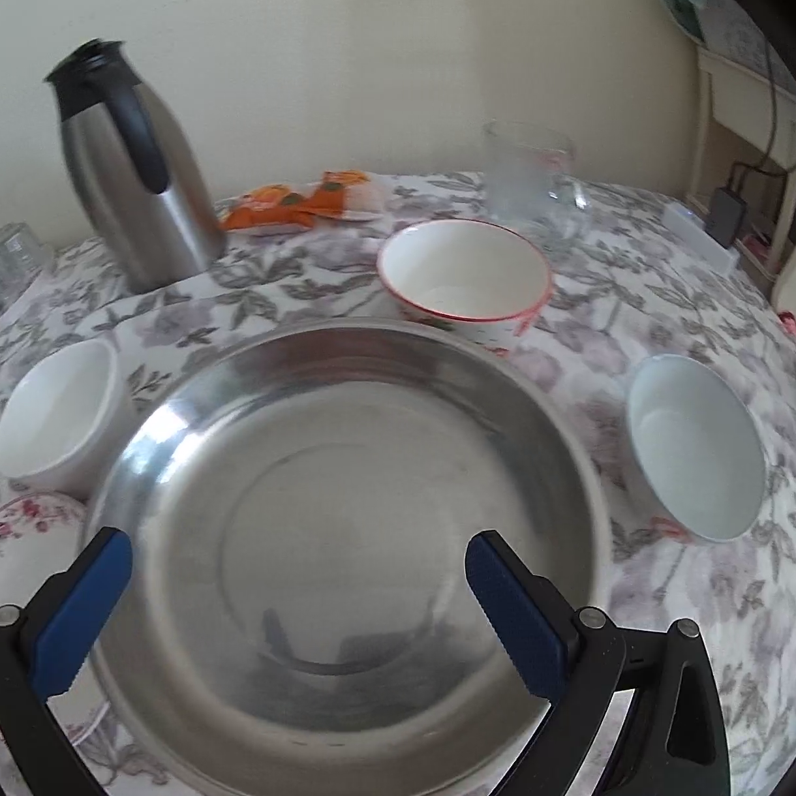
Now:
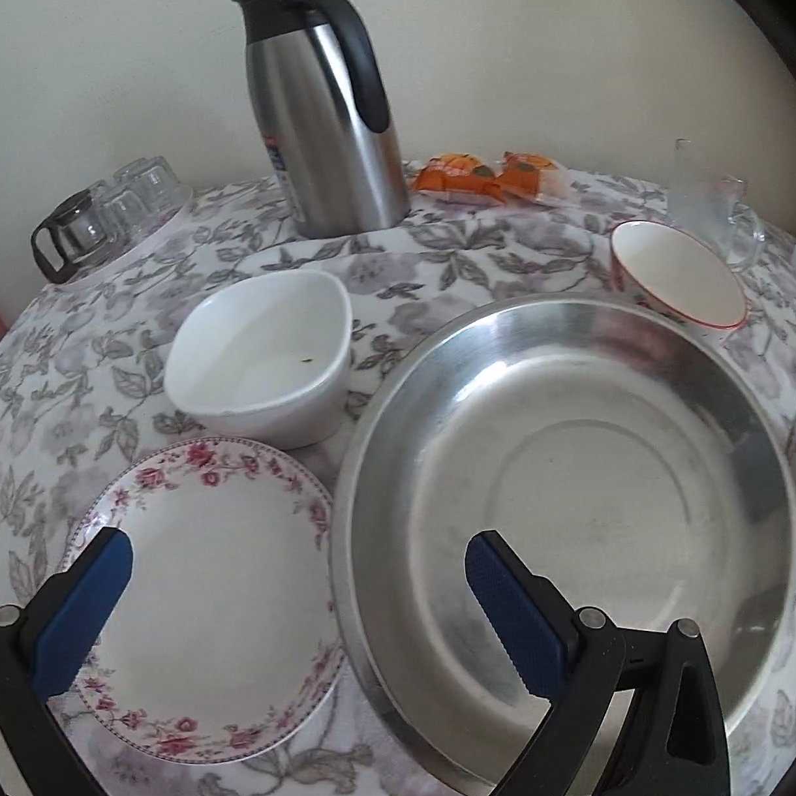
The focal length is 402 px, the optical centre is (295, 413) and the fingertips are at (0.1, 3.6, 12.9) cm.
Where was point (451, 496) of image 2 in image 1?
[190, 531]
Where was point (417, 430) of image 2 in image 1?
[158, 476]
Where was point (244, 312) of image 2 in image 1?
[58, 380]
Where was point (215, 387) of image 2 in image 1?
[44, 448]
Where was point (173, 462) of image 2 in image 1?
[14, 515]
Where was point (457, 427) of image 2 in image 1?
[198, 466]
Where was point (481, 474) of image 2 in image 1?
[218, 508]
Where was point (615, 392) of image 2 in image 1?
[367, 409]
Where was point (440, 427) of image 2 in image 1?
[182, 469]
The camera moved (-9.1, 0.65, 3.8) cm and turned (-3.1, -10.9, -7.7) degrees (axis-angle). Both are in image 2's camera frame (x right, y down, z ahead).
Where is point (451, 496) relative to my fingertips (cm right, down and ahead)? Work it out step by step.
Same point in image 1: (190, 531)
Lens distortion: too large to triangulate
Estimated depth ~ 16.7 cm
Right of the camera ~ 7.0 cm
Down from the camera ~ 3.7 cm
From the fingertips = (right, down, depth) - fingertips = (7.0, 3.7, 16.7) - (0.1, 3.6, 12.9) = (6.9, 0.1, 3.8) cm
Would the fingertips close on that exact spot? no
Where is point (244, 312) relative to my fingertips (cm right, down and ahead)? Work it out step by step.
Same point in image 1: (58, 380)
Lens distortion: too large to triangulate
Estimated depth ~ 26.6 cm
Right of the camera ~ -3.5 cm
Down from the camera ~ -6.9 cm
From the fingertips = (right, down, depth) - fingertips = (-3.5, -6.9, 26.6) - (0.1, 3.6, 12.9) = (-3.6, -10.5, 13.7) cm
Would the fingertips close on that exact spot? no
